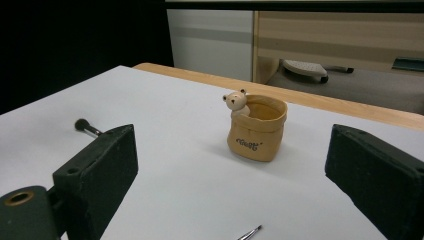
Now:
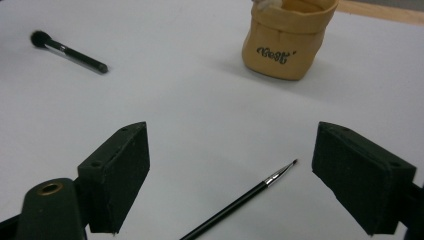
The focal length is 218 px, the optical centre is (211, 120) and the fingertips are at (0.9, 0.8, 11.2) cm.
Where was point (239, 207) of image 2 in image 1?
out of view
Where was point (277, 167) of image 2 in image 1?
[246, 229]
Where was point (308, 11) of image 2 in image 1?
[266, 118]
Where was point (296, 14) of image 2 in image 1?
[258, 120]
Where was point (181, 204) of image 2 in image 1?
out of view
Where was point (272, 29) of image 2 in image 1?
[244, 128]
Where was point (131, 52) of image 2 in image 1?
[146, 135]
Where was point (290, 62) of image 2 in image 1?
[259, 149]
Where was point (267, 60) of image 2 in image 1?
[244, 147]
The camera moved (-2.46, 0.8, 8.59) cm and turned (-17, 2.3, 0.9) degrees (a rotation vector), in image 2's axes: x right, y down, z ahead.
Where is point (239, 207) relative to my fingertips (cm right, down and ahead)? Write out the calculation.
Same point in image 1: out of view, so can't triangulate
Depth by eye ≈ 16.3 cm
Right of the camera = (x − centre x) × depth ÷ focal length = (239 − 211) × 16.3 ÷ 218 = 2.1 cm
Down from the camera = (y − centre y) × depth ÷ focal length = (207 − 120) × 16.3 ÷ 218 = 6.5 cm
From the fingertips = (right, down, depth) − fingertips = (2.1, 6.5, 16.3) − (0.9, 0.8, 11.2) = (1.2, 5.7, 5.1) cm
Between the fingers? no
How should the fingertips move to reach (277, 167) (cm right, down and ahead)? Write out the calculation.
Same point in image 1: (246, 229)
Lens distortion: small
With the camera's turn undone = (246, 229) rotated by (17, -2.3, -0.9) degrees = (235, 156)
Disparity in x = 235 − 277 = -42 px
Pixels from centre = 235 − 211 = 24 px
Depth = (focal length × move right − pixels from centre × move ahead) ÷ disparity = (218 × (-2.46) − 24 × 8.59) ÷ (-42) = (-536.28 − 206.16) ÷ (-42) = -742.44 ÷ (-42) = 17.7 cm
Right of the camera = (x − centre x) × depth ÷ focal length = (277 − 211) × 17.7 ÷ 218 = 5.4 cm
Down from the camera = (y − centre y) × depth ÷ focal length = (167 − 120) × 17.7 ÷ 218 = 3.8 cm
From the fingertips = (right, down, depth) − fingertips = (5.4, 3.8, 17.7) − (0.9, 0.8, 11.2) = (4.5, 3.0, 6.5) cm
Between the fingers? no
